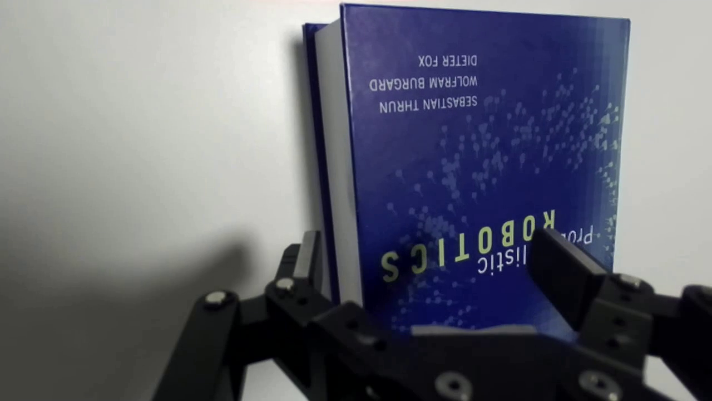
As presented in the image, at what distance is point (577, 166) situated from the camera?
0.788 feet

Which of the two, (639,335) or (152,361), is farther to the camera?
(152,361)

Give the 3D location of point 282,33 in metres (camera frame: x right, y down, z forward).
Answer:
(-0.033, -0.081, 0.184)

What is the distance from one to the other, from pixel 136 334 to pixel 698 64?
49.5cm

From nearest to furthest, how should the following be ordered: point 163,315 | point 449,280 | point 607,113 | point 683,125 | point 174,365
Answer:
1. point 174,365
2. point 163,315
3. point 449,280
4. point 607,113
5. point 683,125

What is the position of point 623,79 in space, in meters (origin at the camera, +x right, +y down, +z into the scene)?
(0.178, -0.079, 0.248)

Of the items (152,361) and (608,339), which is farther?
(152,361)

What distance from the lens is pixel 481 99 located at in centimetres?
19.7

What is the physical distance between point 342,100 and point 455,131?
0.204ft

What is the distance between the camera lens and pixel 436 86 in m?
0.18

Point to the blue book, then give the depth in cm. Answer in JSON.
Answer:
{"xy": [489, 139], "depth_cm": 20.4}

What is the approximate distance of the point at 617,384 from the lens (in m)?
0.07

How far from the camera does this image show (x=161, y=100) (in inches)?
6.52

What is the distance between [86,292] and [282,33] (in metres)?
0.15

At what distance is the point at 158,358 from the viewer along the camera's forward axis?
0.594 ft

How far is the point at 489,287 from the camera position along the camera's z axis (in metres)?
0.22

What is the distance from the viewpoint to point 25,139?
14.8cm

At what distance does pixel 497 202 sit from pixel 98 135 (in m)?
0.20
